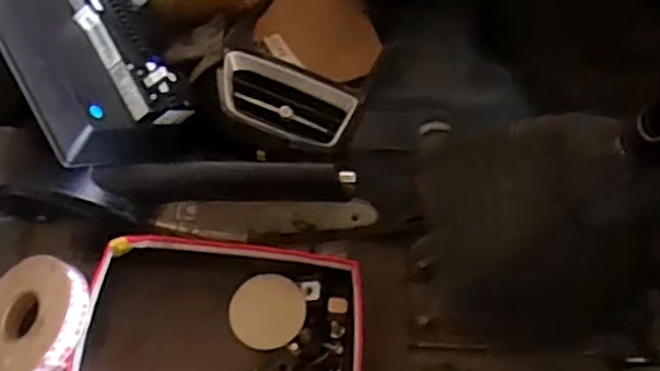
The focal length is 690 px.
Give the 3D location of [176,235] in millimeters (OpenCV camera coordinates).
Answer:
(-134, 43, 603)

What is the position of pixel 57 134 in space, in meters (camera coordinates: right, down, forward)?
(-0.198, -0.037, 0.503)

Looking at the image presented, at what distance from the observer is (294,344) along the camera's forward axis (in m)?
0.563

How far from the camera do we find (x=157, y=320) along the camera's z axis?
0.581 m

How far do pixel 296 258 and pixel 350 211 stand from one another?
7.5 cm

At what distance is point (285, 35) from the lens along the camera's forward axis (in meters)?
0.820

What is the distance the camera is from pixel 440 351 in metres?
0.578

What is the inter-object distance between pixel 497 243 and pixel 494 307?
0.215ft

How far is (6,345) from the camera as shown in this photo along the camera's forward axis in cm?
51.2

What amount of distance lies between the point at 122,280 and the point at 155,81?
0.560 ft

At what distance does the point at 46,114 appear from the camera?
1.642ft

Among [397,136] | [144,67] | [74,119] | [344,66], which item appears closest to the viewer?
[74,119]

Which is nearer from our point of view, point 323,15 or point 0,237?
point 0,237

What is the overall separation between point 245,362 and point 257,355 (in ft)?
0.037

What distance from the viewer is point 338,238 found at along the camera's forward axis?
0.633m

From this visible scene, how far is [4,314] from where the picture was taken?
530 millimetres

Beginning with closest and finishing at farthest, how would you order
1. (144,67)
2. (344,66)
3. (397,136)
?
(144,67) → (397,136) → (344,66)

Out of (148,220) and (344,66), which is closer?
(148,220)

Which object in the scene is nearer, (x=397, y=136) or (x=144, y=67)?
(x=144, y=67)

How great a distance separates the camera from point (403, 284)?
60.8cm

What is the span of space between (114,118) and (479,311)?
32.7 centimetres

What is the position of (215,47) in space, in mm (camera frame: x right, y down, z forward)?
(-107, -130, 651)

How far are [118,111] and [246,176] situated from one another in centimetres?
11.5
